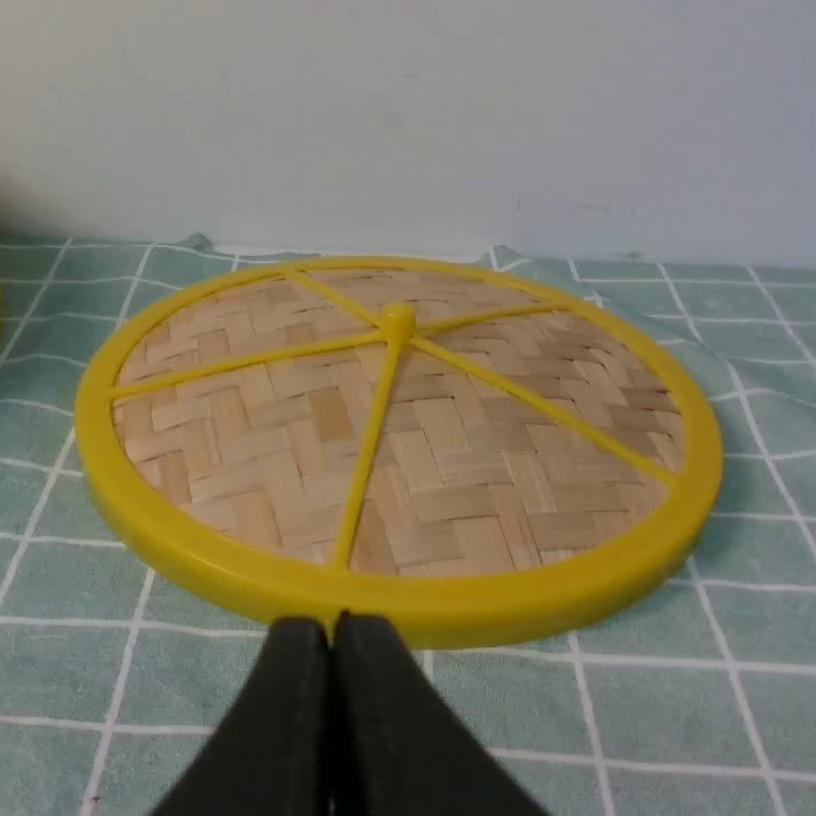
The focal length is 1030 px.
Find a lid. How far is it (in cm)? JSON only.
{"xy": [401, 452], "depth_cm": 36.8}
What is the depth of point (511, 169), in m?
0.547
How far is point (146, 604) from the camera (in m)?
0.342
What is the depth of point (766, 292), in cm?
54.2
